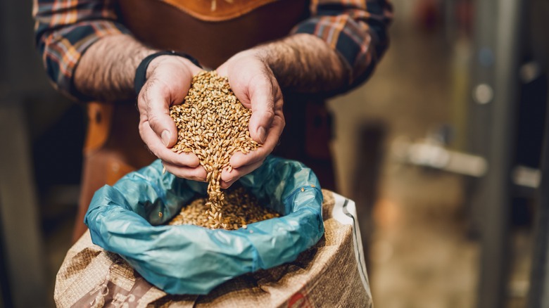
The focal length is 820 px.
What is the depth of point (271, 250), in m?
0.939
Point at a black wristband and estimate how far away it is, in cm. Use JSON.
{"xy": [148, 60], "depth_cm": 112.2}
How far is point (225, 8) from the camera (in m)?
1.211
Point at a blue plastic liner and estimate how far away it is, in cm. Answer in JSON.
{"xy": [200, 245], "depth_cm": 92.1}
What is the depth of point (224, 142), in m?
1.020
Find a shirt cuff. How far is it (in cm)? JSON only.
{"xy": [72, 50], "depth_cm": 125.1}
